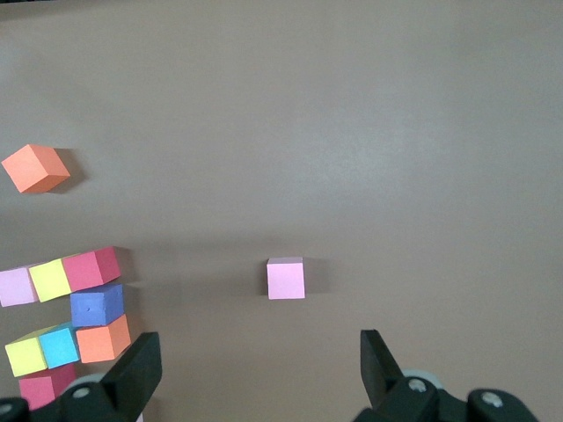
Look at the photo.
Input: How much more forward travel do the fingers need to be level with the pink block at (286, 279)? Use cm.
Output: about 38.9 centimetres
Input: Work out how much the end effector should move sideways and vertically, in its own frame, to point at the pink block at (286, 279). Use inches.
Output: 0.8 inches to the right, then 3.8 inches down
